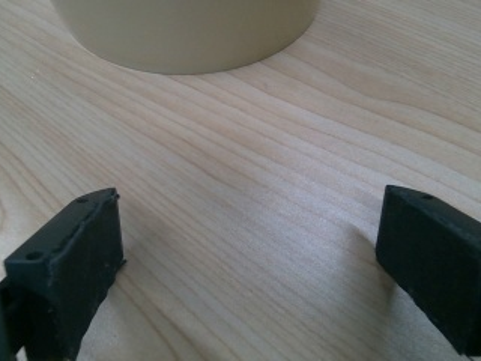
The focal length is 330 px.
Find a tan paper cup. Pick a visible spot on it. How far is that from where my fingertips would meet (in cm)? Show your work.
Where the fingertips would meet: pixel (247, 205), depth ≈ 11.2 cm
Tan paper cup: pixel (167, 36), depth ≈ 12.2 cm
Forward = object depth − fingertip depth = 12.2 − 11.2 = 1.0 cm
Right of the fingertips ≈ -2.9 cm
Down from the fingertips ≈ -6.3 cm
Total distance = √(forward² + right² + down²) = √(1.0² + (-2.9)² + (-6.3)²) = 7.0 cm
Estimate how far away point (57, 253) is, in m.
0.060
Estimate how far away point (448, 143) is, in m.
0.121
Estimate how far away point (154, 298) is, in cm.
9.5
